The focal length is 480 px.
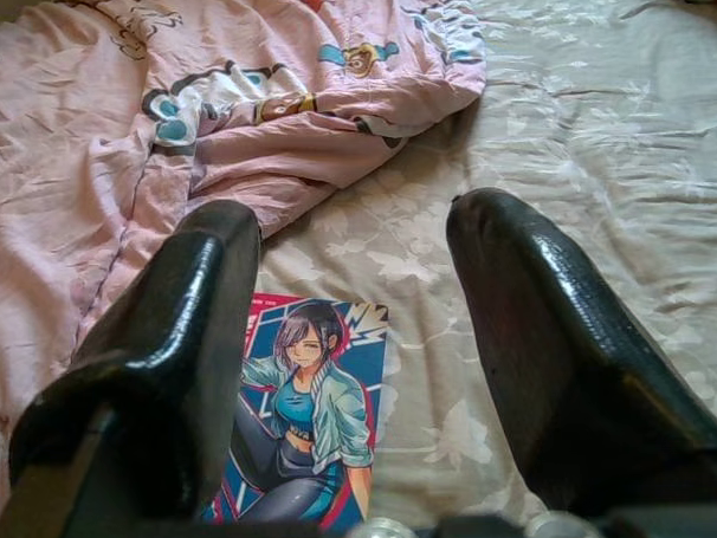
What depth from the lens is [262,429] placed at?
299 millimetres

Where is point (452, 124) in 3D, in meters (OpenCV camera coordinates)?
(0.108, -0.167, 0.549)

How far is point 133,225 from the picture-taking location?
367 millimetres

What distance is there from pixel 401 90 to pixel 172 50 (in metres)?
0.319

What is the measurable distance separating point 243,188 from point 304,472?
243 mm

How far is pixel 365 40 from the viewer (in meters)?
0.644

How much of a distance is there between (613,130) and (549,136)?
81mm

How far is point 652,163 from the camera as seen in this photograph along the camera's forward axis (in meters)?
0.514

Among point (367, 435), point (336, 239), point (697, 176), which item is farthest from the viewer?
point (697, 176)

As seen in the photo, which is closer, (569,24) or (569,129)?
(569,129)

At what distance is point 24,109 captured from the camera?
502 millimetres

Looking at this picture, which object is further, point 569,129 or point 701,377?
point 569,129

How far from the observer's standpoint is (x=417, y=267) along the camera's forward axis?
405mm

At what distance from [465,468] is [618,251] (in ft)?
0.832

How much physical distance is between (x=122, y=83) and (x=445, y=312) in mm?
462

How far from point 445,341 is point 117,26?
24.65 inches

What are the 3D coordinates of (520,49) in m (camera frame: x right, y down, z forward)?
(0.232, -0.317, 0.681)

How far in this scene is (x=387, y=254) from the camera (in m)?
0.414

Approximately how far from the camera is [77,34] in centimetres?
63.2

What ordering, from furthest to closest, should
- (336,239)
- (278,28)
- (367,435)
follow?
(278,28)
(336,239)
(367,435)

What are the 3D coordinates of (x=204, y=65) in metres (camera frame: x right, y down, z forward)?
(-0.192, -0.252, 0.579)

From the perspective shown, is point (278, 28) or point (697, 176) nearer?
point (697, 176)

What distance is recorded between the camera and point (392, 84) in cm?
46.0
